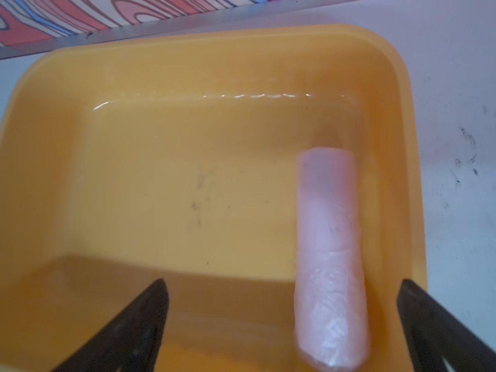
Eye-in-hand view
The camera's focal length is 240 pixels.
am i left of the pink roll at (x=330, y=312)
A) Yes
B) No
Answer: A) Yes
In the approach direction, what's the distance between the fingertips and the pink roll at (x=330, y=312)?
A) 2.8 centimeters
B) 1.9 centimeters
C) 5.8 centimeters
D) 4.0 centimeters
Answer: D) 4.0 centimeters
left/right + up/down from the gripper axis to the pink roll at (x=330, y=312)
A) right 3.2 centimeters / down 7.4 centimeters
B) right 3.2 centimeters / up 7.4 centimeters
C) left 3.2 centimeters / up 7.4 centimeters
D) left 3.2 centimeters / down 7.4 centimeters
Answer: A) right 3.2 centimeters / down 7.4 centimeters
